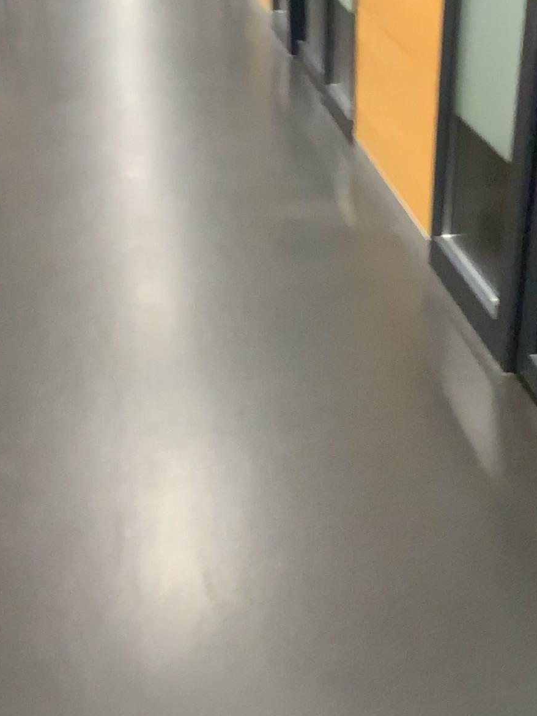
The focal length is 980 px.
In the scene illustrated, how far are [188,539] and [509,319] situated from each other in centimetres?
94

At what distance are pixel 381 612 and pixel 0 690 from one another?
69 cm

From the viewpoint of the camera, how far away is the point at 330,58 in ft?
13.4

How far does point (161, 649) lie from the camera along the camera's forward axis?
5.86 feet

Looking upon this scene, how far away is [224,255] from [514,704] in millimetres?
1819

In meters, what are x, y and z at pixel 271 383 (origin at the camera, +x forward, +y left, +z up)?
(2.52, -0.01, -0.06)

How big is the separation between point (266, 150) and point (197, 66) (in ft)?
3.86

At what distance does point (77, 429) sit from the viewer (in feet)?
7.76

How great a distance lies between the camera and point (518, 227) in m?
2.23

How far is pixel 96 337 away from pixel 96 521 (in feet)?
2.54

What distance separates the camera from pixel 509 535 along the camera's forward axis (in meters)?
2.01

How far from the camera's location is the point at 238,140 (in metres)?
4.02

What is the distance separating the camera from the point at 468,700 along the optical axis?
167 centimetres

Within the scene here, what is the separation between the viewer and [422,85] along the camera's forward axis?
9.29ft

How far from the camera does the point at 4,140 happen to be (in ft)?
13.4

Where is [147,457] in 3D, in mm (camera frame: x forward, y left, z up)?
(2269, 280, -227)

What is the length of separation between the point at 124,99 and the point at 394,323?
232 cm

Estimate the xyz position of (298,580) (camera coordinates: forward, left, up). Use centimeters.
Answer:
(192, -6, -43)
